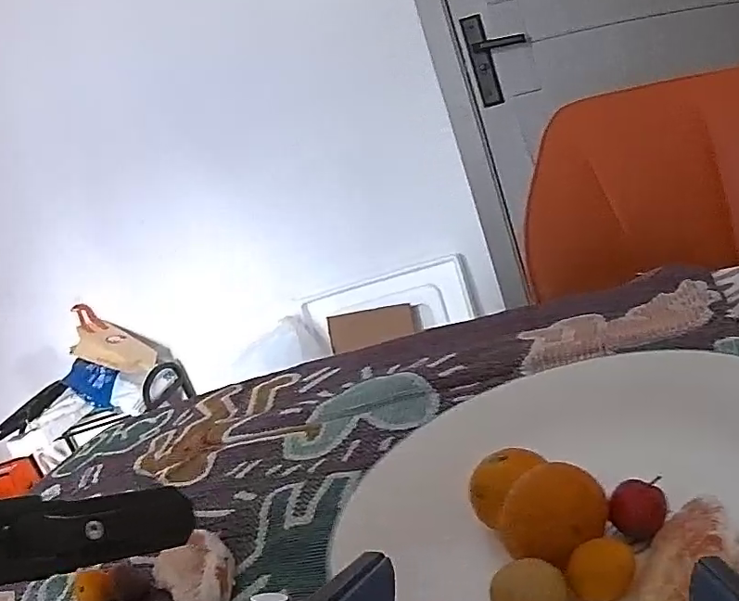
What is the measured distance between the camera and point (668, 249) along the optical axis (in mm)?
733

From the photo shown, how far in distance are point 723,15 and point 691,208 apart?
1.059 meters

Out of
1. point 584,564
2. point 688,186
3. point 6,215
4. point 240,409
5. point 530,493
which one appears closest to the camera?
point 584,564

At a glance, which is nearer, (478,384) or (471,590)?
(471,590)

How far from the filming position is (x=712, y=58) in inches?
58.83

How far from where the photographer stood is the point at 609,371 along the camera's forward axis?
326 mm

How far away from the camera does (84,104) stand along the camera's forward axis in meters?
1.947

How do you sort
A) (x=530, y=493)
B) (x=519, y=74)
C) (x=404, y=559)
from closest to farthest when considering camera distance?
1. (x=530, y=493)
2. (x=404, y=559)
3. (x=519, y=74)

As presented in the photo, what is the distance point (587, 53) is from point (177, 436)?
4.621 feet

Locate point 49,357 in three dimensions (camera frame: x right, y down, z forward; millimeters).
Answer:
(-1148, 159, 2269)

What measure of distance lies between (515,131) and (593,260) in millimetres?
1027

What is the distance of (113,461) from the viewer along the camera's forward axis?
587 millimetres

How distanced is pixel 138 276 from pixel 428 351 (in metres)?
1.721

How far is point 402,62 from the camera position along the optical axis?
169.7cm

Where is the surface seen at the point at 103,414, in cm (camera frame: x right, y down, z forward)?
(-81.9, 31.0, 197.4)

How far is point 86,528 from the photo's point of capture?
18.1 cm

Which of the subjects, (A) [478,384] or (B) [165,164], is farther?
(B) [165,164]

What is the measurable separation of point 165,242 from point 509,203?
1.008 metres

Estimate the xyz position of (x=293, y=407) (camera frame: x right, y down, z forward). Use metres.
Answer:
(-0.059, 0.080, 0.527)

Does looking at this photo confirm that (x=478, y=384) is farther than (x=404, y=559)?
Yes

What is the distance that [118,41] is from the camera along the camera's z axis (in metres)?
1.861

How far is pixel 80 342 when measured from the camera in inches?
81.20

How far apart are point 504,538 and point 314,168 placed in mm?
1667
